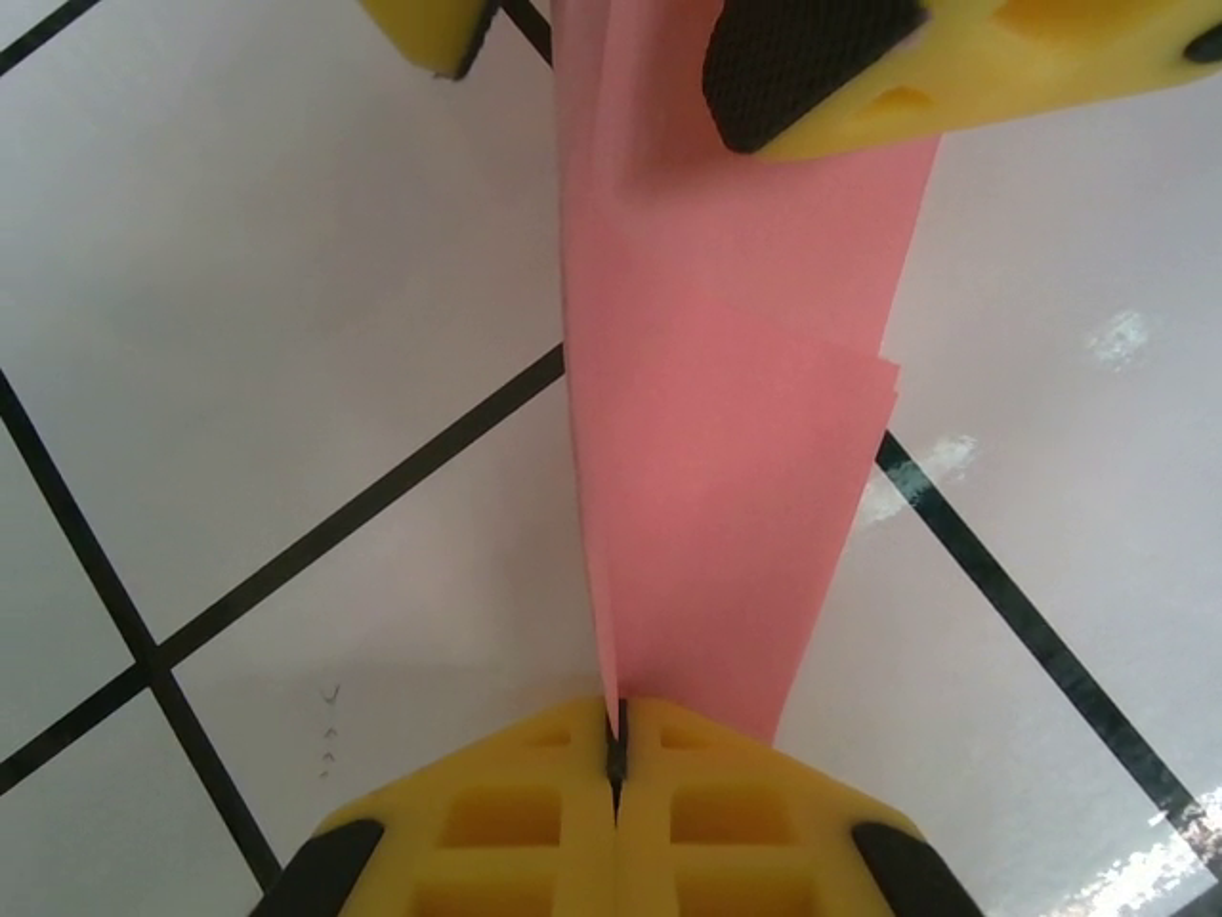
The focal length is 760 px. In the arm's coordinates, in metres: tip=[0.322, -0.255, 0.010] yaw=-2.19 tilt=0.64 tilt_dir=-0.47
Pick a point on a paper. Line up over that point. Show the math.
Paper: pixel (732, 281)
Where the gripper would land: (621, 732)
Offset right in the picture ~ 0.015 m
Offset up in the picture ~ 0.060 m
Picture right, in the arm's axes = (cos(yaw), sin(yaw)) = (cos(-2.19), sin(-2.19)) = (-0.580, -0.814)
Picture up, in the arm's axes = (-sin(yaw), cos(yaw)) = (0.814, -0.580)
Move = offset right * picture right + offset up * picture up = 0.015 * (-0.580, -0.814) + 0.060 * (0.814, -0.580) = (0.040, -0.047) m
Target = tip + move = (0.322, -0.255) + (0.040, -0.047) = (0.362, -0.302) m
Distance to move = sqrt(0.040**2 + (-0.047)**2) = 0.062 m
Lined up already (within 0.02 m)? 0.062 >= 0.02, so no
